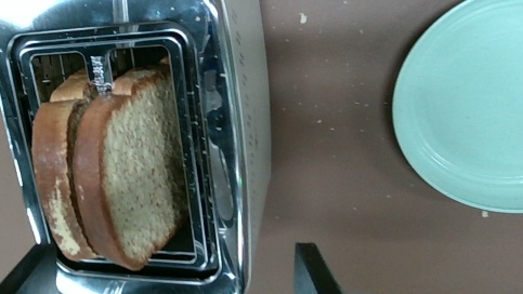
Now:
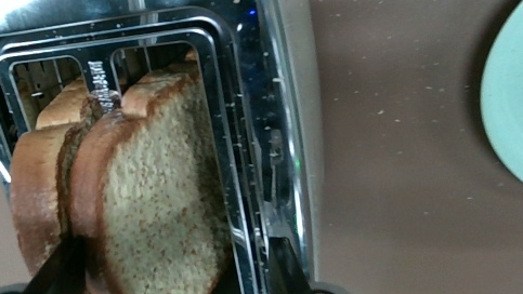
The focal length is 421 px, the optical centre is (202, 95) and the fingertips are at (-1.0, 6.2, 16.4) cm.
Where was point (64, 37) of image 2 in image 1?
[73, 38]
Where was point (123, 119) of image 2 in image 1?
[115, 96]
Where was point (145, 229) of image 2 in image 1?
[127, 177]
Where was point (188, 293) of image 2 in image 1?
[152, 235]
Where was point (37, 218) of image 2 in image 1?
[51, 160]
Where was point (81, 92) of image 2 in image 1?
[83, 79]
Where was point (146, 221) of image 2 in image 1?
[128, 171]
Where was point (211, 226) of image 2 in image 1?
[171, 189]
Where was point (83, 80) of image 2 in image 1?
[85, 70]
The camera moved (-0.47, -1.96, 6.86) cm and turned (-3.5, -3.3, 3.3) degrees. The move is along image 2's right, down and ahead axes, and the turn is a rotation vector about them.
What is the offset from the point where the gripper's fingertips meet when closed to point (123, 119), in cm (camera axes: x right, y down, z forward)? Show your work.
Same point in image 1: (115, 96)
Lens distortion: small
Without the rotation = (115, 96) rotated by (3.5, 3.3, -3.3) degrees = (139, 75)
Shift in y = 75 - 119 = -44 px
Pixels from centre = 75 - 95 = -20 px
Depth = (focal length × move down - pixels from centre × move ahead) / shift = (421 × (-1.96) - (-20) × 6.86) / (-44) = (-825.16 - (-137.2)) / (-44) = -687.96 / (-44) = 15.6 cm
Right of the camera = (x - centre x) × depth / focal length = (123 - 202) × 15.6 / 421 = -2.9 cm
Down from the camera = (y - centre y) × depth / focal length = (119 - 95) × 15.6 / 421 = 0.9 cm
Offset = (right, down, depth) - fingertips = (-2.9, 0.9, 15.6) - (-1.0, 6.2, 16.4) = (-1.9, -5.3, -0.8) cm
Between the fingers? no
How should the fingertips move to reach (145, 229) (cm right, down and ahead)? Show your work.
Same point in image 1: (127, 177)
Lens distortion: small
Without the rotation = (127, 177) rotated by (3.5, 3.3, -3.3) degrees = (156, 153)
Shift in y = 153 - 229 = -76 px
Pixels from centre = 153 - 95 = 58 px
Depth = (focal length × move down - pixels from centre × move ahead) / shift = (421 × (-1.96) - 58 × 6.86) / (-76) = (-825.16 - 397.88) / (-76) = -1223.04 / (-76) = 16.1 cm
Right of the camera = (x - centre x) × depth / focal length = (145 - 202) × 16.1 / 421 = -2.2 cm
Down from the camera = (y - centre y) × depth / focal length = (229 - 95) × 16.1 / 421 = 5.1 cm
Offset = (right, down, depth) - fingertips = (-2.2, 5.1, 16.1) - (-1.0, 6.2, 16.4) = (-1.2, -1.1, -0.3) cm
Between the fingers? maybe
